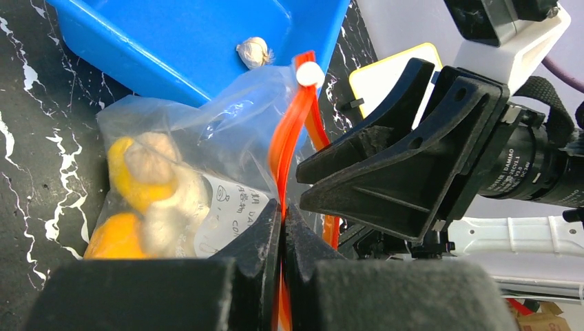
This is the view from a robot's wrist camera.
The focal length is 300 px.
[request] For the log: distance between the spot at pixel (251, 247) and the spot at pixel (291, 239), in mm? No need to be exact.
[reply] 13 mm.
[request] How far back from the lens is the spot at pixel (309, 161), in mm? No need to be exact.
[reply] 218 mm.
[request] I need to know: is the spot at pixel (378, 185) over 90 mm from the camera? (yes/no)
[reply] Yes.
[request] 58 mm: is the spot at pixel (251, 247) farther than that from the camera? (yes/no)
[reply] Yes.
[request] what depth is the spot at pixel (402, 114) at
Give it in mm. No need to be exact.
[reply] 206 mm.
